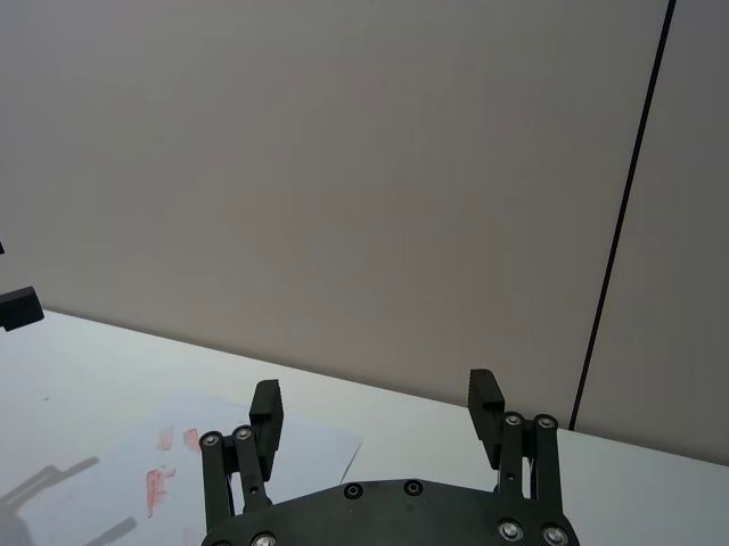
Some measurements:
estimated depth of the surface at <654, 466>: 379 mm
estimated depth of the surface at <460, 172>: 376 mm
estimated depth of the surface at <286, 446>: 404 mm
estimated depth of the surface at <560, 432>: 419 mm
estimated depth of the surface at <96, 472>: 372 mm
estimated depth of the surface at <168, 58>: 427 mm
